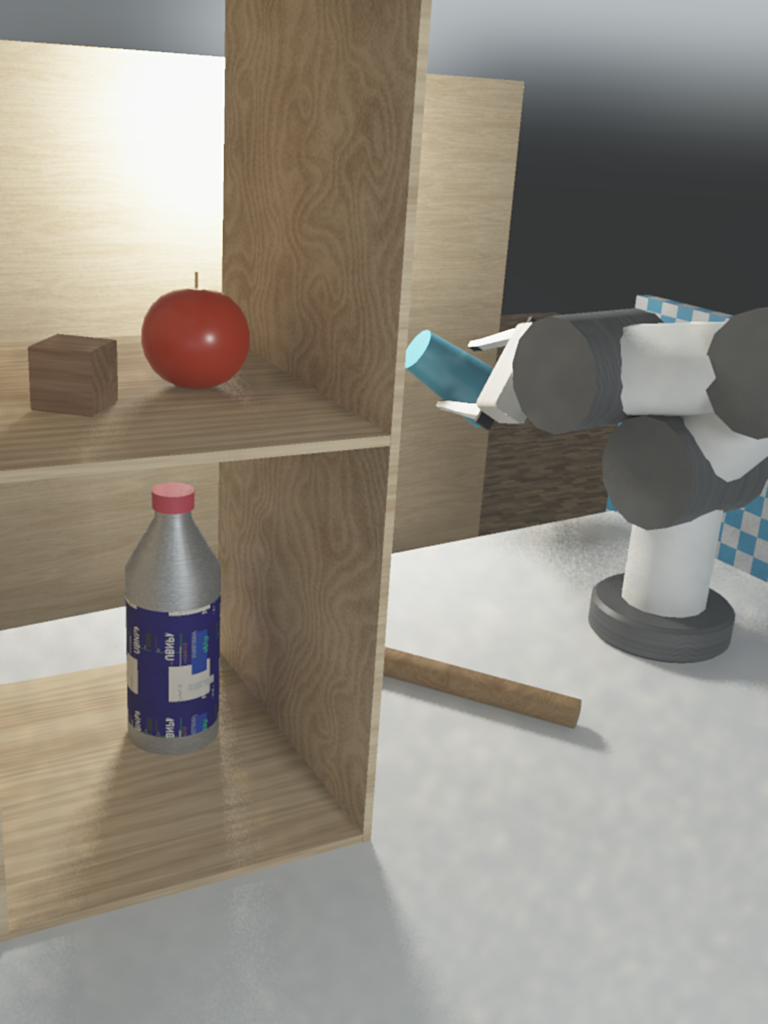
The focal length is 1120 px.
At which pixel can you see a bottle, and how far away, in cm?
(173,630), 79.7 cm

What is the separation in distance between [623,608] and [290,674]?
1.202ft

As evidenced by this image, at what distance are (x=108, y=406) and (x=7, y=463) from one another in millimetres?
117

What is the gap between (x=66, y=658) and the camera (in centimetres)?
97.1

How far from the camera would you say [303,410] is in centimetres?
69.8

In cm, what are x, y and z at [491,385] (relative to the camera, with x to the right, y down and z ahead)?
(10.9, -12.8, 113.9)

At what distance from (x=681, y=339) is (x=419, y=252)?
0.588 m

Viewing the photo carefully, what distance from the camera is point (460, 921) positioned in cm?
69.5

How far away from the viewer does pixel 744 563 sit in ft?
4.105

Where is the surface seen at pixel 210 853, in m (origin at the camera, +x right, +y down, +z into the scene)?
(-0.113, 0.222, 0.731)

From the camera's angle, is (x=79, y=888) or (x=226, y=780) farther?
(x=226, y=780)

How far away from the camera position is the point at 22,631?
101.2cm

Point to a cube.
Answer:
(73, 374)

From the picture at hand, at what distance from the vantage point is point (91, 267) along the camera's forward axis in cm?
123.3

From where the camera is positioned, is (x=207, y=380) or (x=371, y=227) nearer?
(x=371, y=227)

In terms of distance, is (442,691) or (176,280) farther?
(176,280)

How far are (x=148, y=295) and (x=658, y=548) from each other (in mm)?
642

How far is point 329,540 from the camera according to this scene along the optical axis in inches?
29.70

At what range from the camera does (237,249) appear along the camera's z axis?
844 millimetres
